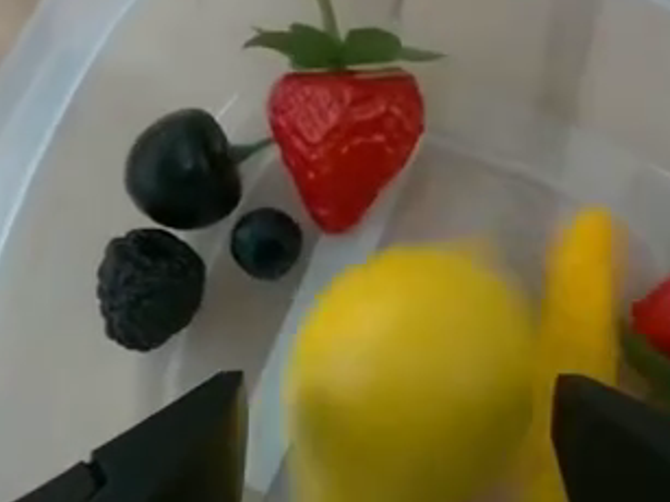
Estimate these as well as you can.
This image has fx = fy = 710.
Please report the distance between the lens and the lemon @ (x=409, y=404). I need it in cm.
About 11.7 cm.
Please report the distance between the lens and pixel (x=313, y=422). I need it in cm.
About 12.1 cm.
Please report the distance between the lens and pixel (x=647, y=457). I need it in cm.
About 7.8 cm.
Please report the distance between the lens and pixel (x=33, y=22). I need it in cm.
About 19.6 cm.
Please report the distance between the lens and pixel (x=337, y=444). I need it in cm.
About 11.9 cm.
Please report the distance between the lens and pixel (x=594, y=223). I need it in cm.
About 14.7 cm.
